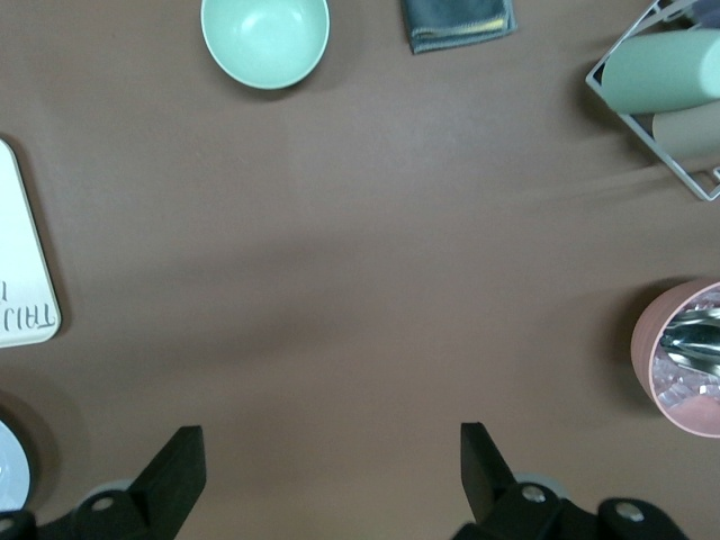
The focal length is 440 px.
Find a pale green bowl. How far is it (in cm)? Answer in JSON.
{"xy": [266, 38], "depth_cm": 49.9}
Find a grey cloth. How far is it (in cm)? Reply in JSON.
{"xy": [460, 23], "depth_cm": 50.1}
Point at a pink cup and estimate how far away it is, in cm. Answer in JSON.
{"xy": [683, 353], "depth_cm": 53.5}
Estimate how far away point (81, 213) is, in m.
0.543
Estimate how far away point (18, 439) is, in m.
0.601
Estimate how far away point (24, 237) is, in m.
0.543
